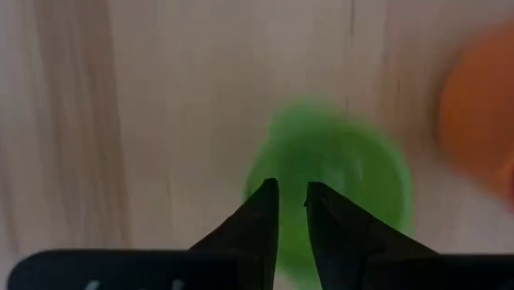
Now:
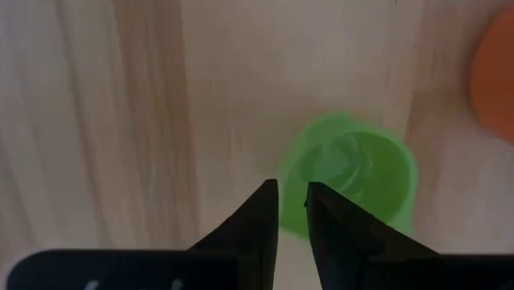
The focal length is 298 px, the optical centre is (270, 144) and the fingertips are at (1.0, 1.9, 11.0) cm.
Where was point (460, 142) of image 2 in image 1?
[430, 186]
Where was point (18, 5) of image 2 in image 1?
out of view
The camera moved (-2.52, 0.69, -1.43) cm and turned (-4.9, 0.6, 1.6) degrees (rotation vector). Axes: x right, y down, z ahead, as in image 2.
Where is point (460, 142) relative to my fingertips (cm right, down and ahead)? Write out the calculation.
Match in image 1: (430, 186)
Lens distortion: small
Without the rotation = (430, 186) rotated by (4.9, -0.6, -1.6) degrees = (426, 156)
Shift in x = 426 - 460 = -34 px
Pixels from centre = 426 - 270 = 156 px
Depth = (focal length * move right - pixels from centre * move ahead) / shift = (298 * (-2.52) - 156 * (-1.43)) / (-34) = (-750.96 - (-223.08)) / (-34) = -527.88 / (-34) = 15.5 cm
Right of the camera = (x - centre x) * depth / focal length = (460 - 270) * 15.5 / 298 = 9.9 cm
Down from the camera = (y - centre y) * depth / focal length = (142 - 144) * 15.5 / 298 = -0.1 cm
Offset = (right, down, depth) - fingertips = (9.9, -0.1, 15.5) - (1.0, 1.9, 11.0) = (8.9, -2.0, 4.5) cm
Between the fingers? no
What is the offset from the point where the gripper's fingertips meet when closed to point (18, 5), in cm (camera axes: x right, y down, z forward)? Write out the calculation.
Match in image 1: out of view, so can't triangulate
Depth by eye: about 11.7 cm
Right of the camera = (x - centre x) * depth / focal length = (18 - 270) * 11.7 / 298 = -9.9 cm
Down from the camera = (y - centre y) * depth / focal length = (5 - 144) * 11.7 / 298 = -5.5 cm
Offset = (right, down, depth) - fingertips = (-9.9, -5.5, 11.7) - (1.0, 1.9, 11.0) = (-10.9, -7.4, 0.7) cm
Between the fingers? no
